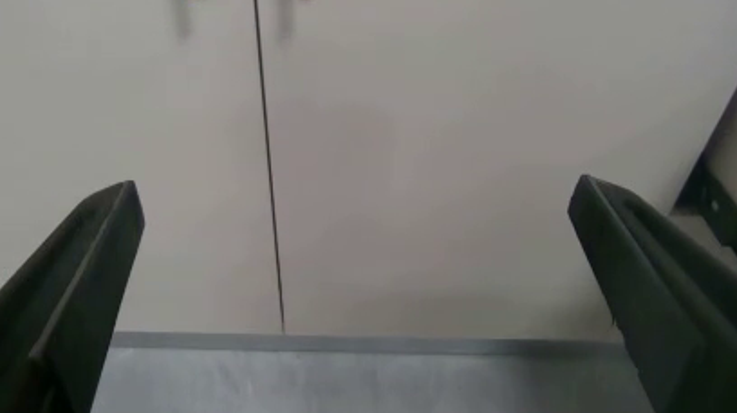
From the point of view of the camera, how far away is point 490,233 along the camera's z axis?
620 mm

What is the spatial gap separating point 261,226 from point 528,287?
1.013 feet

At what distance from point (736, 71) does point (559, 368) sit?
1.499 ft

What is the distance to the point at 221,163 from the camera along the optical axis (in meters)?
0.54

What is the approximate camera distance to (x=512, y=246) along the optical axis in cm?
63.4

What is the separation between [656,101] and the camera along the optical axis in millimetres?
527

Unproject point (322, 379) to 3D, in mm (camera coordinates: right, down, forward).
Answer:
(-63, 231, 777)

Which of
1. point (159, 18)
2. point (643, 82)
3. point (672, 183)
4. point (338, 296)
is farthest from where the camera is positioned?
point (338, 296)

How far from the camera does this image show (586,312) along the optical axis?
0.71m

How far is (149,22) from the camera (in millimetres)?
446

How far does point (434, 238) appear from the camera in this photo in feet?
2.03

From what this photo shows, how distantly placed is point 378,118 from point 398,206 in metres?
0.11

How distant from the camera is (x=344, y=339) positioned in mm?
800

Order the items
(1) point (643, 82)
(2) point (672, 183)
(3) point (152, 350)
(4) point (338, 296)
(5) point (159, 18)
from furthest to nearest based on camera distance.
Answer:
(3) point (152, 350), (4) point (338, 296), (2) point (672, 183), (1) point (643, 82), (5) point (159, 18)

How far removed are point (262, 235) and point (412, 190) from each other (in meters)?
0.16

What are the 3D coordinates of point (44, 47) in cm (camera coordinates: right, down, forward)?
(-26.0, -12.8, 45.3)

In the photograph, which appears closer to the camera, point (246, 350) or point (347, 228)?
point (347, 228)

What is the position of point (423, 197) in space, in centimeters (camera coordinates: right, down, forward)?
(5.1, -0.8, 58.1)

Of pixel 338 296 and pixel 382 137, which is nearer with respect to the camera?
pixel 382 137

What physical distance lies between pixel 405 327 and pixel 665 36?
407mm

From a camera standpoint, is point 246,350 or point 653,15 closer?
point 653,15

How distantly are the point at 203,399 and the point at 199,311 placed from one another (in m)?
0.14

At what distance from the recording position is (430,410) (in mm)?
757
